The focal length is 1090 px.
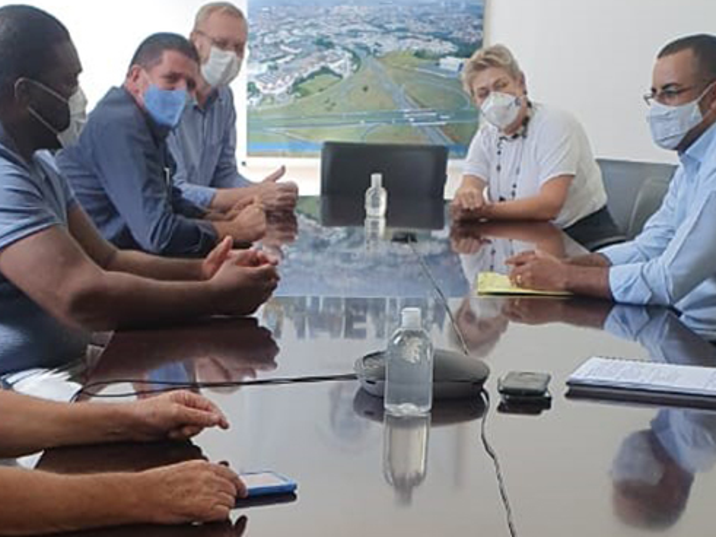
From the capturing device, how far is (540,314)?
2.53 metres

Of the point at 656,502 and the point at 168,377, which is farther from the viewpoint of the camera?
the point at 168,377

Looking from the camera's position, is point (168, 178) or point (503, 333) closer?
point (503, 333)

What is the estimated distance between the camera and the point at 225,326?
91.8 inches

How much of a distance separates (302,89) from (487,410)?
11.8 ft

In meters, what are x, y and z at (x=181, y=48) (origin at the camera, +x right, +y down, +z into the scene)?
(-0.53, -0.65, 3.23)

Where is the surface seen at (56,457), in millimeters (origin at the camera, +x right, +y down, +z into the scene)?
(-436, 273, 1545)

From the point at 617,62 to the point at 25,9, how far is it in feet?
11.2

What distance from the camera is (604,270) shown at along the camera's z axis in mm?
2714

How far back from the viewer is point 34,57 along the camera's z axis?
233 centimetres

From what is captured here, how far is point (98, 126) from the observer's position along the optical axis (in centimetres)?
315

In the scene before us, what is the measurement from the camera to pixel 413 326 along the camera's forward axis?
1.74 metres

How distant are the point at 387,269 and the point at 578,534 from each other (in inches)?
66.5

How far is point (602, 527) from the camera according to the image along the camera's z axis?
1.37 metres

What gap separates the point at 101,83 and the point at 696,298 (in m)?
3.17

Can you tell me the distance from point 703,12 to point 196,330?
12.0 ft

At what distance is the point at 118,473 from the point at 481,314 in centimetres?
128

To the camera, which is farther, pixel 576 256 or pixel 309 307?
pixel 576 256

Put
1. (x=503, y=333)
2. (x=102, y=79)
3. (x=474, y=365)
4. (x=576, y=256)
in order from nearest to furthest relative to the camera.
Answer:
(x=474, y=365) < (x=503, y=333) < (x=576, y=256) < (x=102, y=79)

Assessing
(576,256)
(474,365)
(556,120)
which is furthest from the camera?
(556,120)

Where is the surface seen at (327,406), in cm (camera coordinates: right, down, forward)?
(-5, 23, 181)

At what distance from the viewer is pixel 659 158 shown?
5326mm

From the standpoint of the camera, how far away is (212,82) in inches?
165
